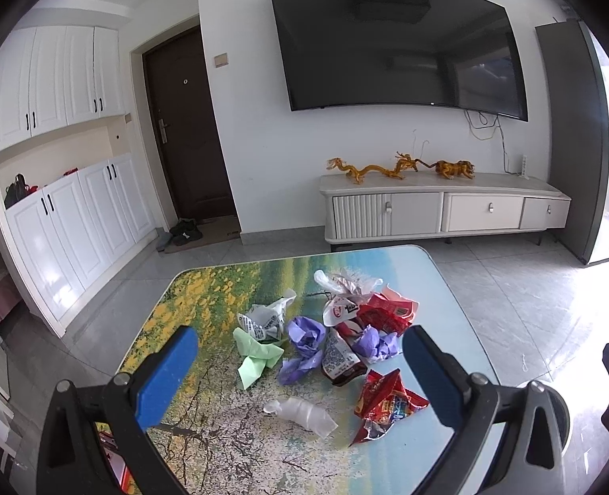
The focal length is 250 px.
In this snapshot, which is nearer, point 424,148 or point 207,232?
point 424,148

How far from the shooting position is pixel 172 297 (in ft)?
1.54

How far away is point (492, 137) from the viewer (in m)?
1.11

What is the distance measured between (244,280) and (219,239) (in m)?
1.47

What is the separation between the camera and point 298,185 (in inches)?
56.61

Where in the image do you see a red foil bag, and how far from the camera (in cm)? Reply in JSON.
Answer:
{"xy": [383, 404], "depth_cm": 20.4}

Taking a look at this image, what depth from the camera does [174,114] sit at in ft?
5.96

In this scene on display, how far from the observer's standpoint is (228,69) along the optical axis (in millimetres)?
1121

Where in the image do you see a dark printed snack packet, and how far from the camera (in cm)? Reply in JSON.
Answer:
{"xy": [339, 359], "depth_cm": 25.8}

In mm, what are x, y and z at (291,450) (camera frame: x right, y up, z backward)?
(-13, -215, -193)

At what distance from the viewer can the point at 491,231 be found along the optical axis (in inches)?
44.59

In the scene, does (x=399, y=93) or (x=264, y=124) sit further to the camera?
(x=264, y=124)

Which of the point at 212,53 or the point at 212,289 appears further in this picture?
the point at 212,53

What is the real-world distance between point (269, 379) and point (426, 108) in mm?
1483

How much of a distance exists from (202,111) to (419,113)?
1.74m

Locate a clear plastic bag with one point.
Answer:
(343, 283)

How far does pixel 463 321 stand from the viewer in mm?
302

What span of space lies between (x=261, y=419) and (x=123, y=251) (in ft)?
6.94

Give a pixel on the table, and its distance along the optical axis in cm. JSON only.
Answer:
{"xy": [209, 305], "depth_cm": 43.3}

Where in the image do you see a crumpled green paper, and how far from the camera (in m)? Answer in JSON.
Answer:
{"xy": [258, 359], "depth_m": 0.285}

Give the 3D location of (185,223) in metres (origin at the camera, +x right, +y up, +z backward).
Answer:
(-1.078, 0.221, -2.030)

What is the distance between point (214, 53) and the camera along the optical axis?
1070mm

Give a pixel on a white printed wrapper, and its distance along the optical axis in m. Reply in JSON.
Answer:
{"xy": [266, 319], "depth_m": 0.332}
